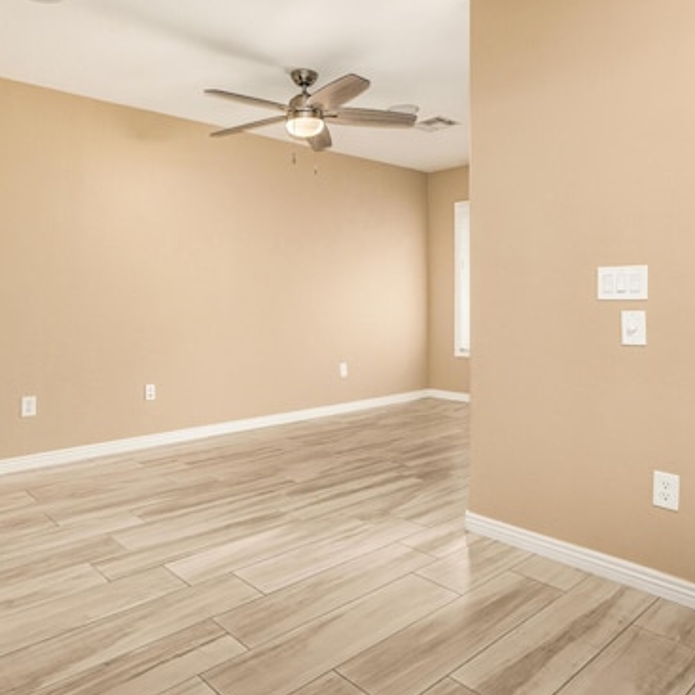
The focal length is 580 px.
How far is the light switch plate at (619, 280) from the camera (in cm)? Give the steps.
Edges: (596, 282), (648, 282)
Actual span: about 19.9 cm
Span in the image = 648 - 596 = 52 px
Depth = focal length * actual span / span in the image = 580 * 19.9 / 52 = 222.0 cm
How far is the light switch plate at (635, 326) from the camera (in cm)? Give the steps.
Edges: (634, 310), (634, 346)
Actual span: about 13.9 cm
Span in the image = 346 - 310 = 36 px
Depth = focal length * actual span / span in the image = 580 * 13.9 / 36 = 223.9 cm
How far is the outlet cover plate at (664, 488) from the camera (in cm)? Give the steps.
Edges: (666, 471), (666, 509)
Actual span: about 13.9 cm
Span in the image = 509 - 471 = 38 px
Depth = focal length * actual span / span in the image = 580 * 13.9 / 38 = 212.2 cm
